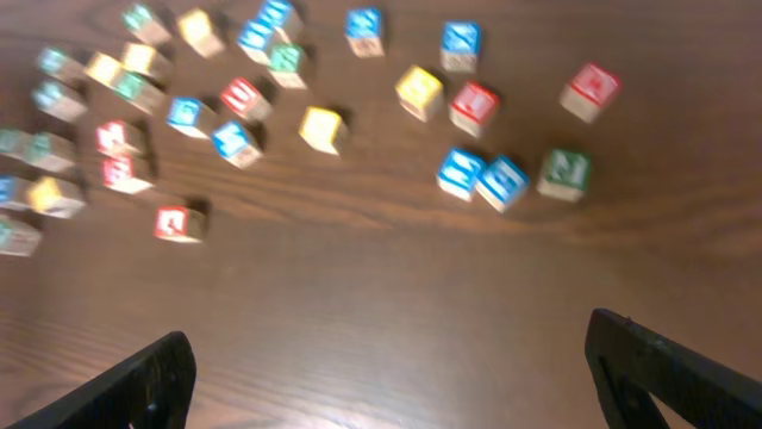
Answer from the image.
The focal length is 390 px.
How far do the arm's fingertips sit from the green block @ <567, 166>, in cm? 27.2
To line the hand up with the cube @ <591, 91>, how far left or right, and how far up or down, in cm? Use signs: + is right and down. (17.6, -3.1)
How far ahead, along the approach direction, is the cube @ <591, 91> from the gripper fingers, in cm? 26.1
